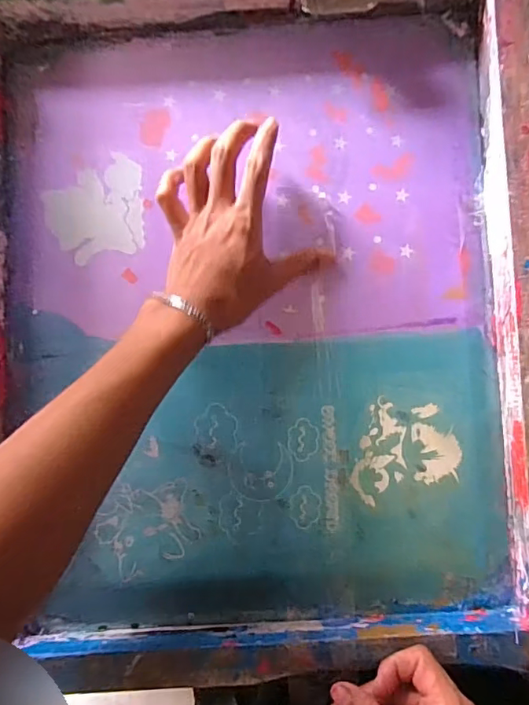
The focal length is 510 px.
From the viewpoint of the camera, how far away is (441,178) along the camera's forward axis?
0.428 metres

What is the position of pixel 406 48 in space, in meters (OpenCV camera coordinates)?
(0.123, -0.249, 0.451)

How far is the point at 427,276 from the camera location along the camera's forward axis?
416mm

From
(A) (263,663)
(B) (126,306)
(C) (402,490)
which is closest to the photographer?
(A) (263,663)

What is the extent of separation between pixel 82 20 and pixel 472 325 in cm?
40.5

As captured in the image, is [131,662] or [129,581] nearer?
[131,662]

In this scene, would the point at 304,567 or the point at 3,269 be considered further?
the point at 3,269

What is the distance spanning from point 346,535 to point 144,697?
2.733ft

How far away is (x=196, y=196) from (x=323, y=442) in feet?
0.697

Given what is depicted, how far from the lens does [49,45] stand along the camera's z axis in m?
0.486

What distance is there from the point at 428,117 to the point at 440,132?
0.016 metres

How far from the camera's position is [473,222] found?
0.416 metres

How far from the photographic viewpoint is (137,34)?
47.6cm

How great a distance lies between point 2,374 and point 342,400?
27.8cm

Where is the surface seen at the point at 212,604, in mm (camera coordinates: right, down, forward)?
(-40, 208, 395)

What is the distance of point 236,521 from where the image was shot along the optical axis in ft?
1.314

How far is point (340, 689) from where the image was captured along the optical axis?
1.033ft

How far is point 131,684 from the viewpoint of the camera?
0.346m

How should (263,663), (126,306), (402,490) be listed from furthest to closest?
1. (126,306)
2. (402,490)
3. (263,663)

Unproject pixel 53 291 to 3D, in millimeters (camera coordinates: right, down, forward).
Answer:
(-170, -44, 446)

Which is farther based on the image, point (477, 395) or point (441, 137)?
point (441, 137)

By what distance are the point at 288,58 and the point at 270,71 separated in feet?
0.061

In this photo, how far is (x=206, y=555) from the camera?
1.306 ft
